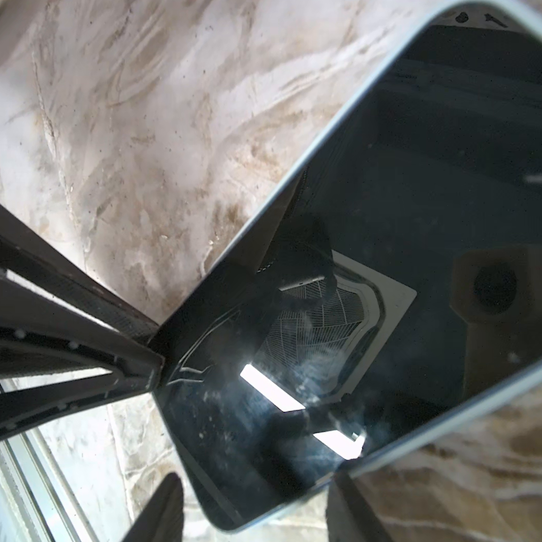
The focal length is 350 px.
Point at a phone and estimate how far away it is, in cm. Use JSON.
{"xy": [505, 211], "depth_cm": 7.8}
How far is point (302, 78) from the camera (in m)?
0.112
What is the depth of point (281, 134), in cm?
11.8
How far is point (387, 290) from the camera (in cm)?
9.3
